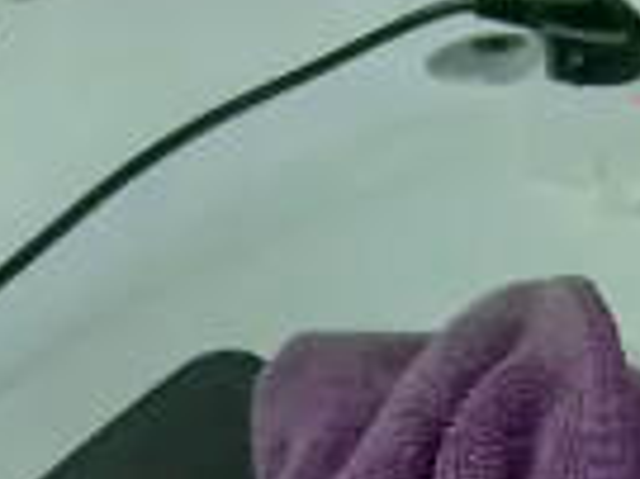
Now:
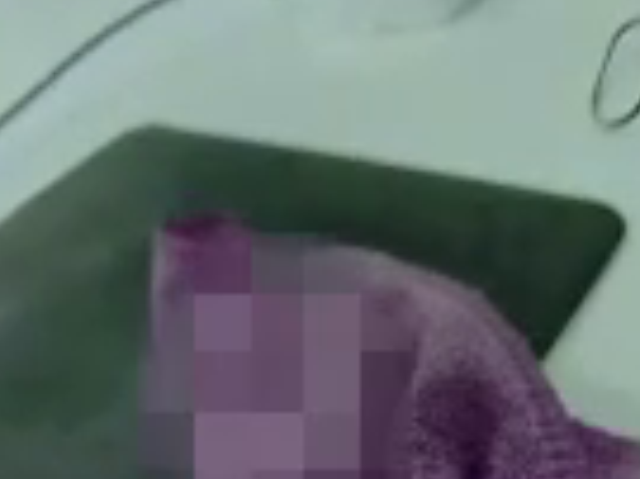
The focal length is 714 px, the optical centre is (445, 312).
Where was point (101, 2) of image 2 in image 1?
[198, 50]
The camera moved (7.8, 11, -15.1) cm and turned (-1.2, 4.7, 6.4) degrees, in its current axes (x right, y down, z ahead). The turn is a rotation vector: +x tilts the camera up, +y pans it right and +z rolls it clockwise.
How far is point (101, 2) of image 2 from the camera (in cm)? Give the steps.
Match in image 1: (198, 50)
Lens distortion: too large to triangulate
Depth ~ 56.8 cm
